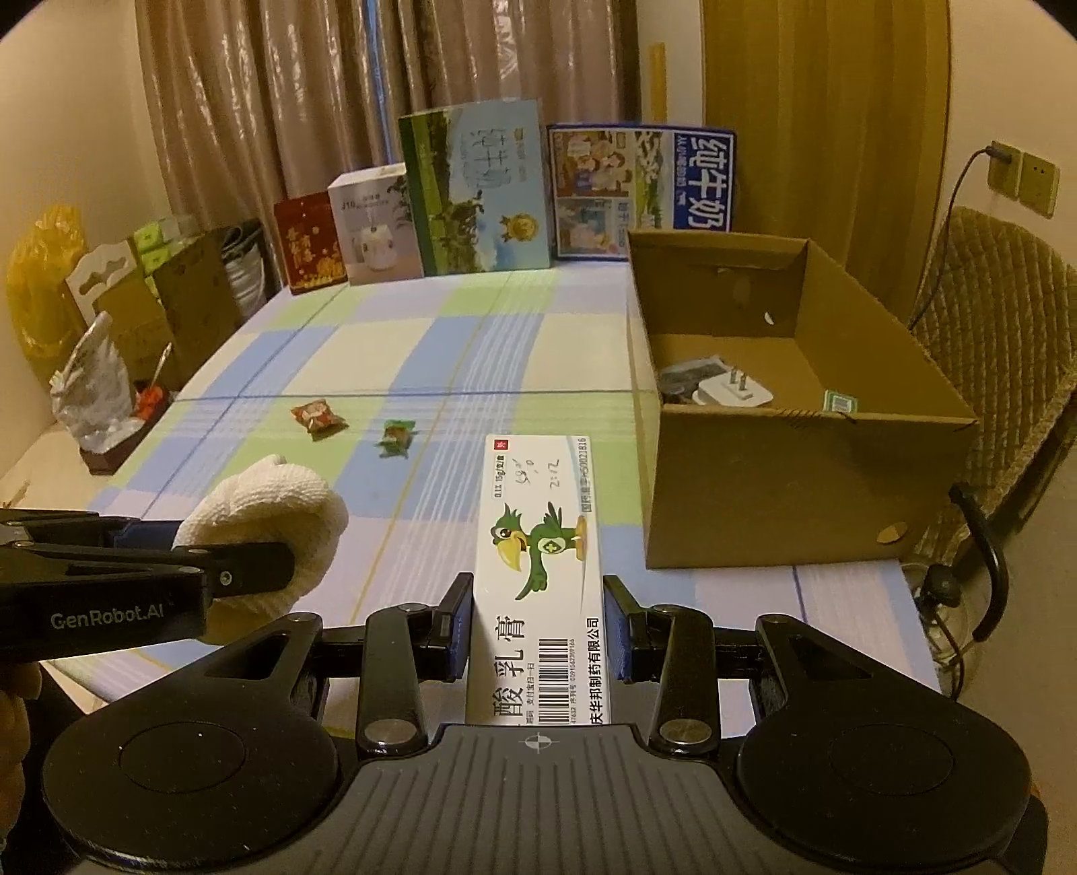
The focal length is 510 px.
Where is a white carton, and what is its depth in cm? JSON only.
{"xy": [536, 670], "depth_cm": 11.9}
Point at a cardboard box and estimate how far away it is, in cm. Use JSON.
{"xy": [787, 481], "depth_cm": 26.5}
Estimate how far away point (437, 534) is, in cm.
37.0
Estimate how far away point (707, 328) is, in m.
0.549
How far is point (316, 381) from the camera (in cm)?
55.9
